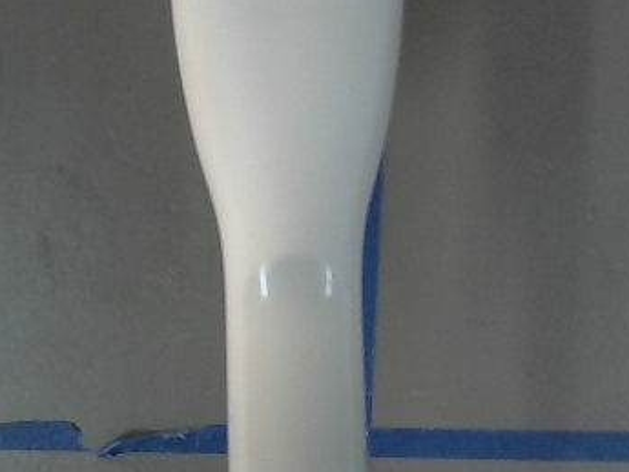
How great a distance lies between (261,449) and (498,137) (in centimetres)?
13.3

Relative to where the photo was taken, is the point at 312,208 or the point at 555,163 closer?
the point at 312,208

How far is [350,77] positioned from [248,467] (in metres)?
0.07

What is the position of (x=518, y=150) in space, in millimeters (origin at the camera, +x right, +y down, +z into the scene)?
(56, -24, 243)

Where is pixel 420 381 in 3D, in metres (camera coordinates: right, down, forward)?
(0.031, 0.044, 0.256)

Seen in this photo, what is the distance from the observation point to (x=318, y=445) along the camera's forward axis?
0.14 meters

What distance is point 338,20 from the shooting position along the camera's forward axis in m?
0.14

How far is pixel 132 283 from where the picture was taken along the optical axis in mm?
245

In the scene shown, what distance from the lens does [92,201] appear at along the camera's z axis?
0.785 feet

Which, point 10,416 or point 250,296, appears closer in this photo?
point 250,296

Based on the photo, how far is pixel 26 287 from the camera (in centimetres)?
24.3

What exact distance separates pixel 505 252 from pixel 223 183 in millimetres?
124

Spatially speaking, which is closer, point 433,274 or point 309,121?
point 309,121

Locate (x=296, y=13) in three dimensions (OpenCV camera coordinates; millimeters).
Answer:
(-3, -36, 140)

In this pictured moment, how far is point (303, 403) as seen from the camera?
5.60 inches

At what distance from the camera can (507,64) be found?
0.24 m

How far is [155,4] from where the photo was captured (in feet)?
0.75

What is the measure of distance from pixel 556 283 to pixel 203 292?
102 millimetres

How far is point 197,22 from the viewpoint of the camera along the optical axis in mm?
146

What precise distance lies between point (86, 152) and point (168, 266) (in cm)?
4.0

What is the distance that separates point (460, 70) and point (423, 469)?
119mm
